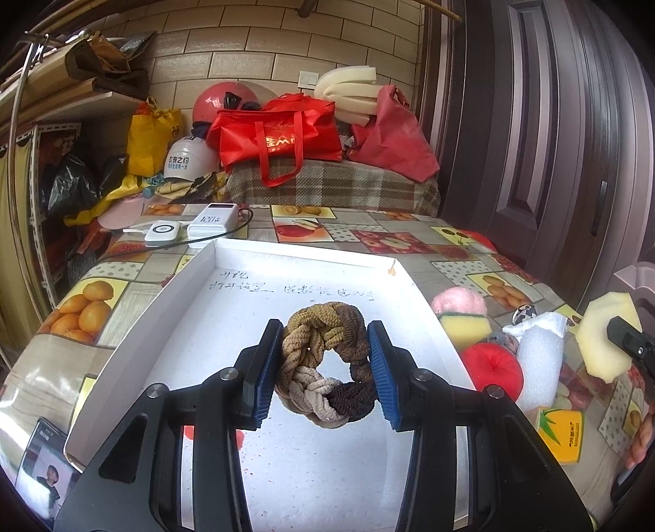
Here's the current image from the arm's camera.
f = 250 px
Camera-wise, the yellow-green sponge seen at (467,327) or the spot at pixel (322,147), which is closer? Answer: the yellow-green sponge seen at (467,327)
hey which is further back, the white tray seen at (196,269) or the spot at pixel (283,417) Answer: the white tray seen at (196,269)
depth from camera for the pink puff seen at (458,300) Answer: 0.235m
how far apart the red ball seen at (493,368) and the white tray seen at (196,269) Answer: 0.311m
How far back from the lens is the red ball seen at (493,368)? Answer: 0.157m
Distance of the spot at pixel (324,63) from the lens? Answer: 0.843m
